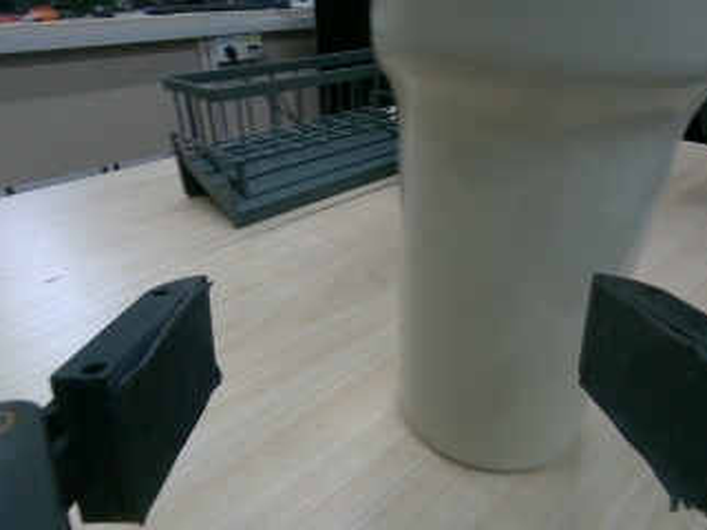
sensor-to-point at (635,111) distance: 4.5 inches.
depth reading for the point at (102,87): 56.3 inches.
measured depth of the basket at pixel (279,138): 18.3 inches.
the point at (367,427) depth estimate: 7.9 inches.
